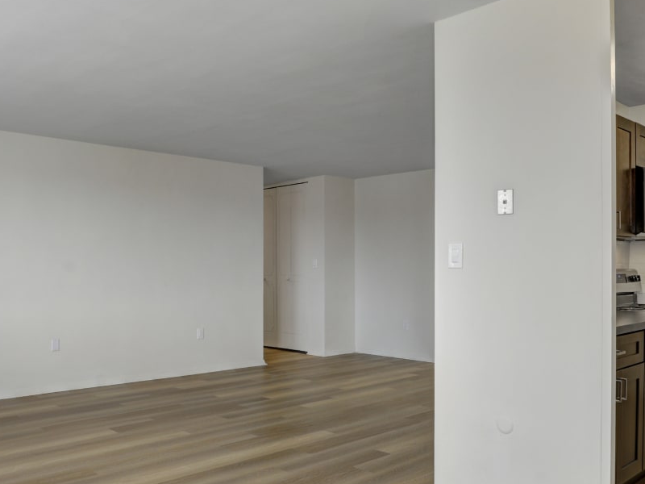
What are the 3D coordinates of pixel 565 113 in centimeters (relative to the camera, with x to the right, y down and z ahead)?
(100, -53, 275)

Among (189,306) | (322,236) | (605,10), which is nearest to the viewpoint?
(605,10)

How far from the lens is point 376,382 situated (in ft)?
21.2

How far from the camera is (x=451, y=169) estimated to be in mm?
3086

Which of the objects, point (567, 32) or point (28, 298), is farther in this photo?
point (28, 298)

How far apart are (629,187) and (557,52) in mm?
1488

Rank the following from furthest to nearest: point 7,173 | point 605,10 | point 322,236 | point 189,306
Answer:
1. point 322,236
2. point 189,306
3. point 7,173
4. point 605,10

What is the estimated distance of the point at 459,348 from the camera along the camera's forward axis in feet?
9.96

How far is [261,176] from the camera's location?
7761 millimetres

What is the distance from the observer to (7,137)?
548cm

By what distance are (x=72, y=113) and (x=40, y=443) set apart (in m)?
2.47

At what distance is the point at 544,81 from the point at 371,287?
602cm

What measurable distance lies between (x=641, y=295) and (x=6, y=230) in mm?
5197

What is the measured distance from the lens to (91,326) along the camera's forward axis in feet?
19.8

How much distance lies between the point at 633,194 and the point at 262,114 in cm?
264

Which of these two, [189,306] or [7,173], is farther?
[189,306]

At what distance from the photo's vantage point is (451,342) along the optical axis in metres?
3.07

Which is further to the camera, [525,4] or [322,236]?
[322,236]

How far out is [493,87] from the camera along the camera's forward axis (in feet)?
9.75

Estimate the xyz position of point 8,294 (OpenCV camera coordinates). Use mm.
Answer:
(-2796, 469, 5445)

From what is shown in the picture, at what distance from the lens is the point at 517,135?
9.48ft

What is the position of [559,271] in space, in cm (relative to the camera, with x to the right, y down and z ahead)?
(97, 12, 274)

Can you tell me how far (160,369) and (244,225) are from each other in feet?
6.50
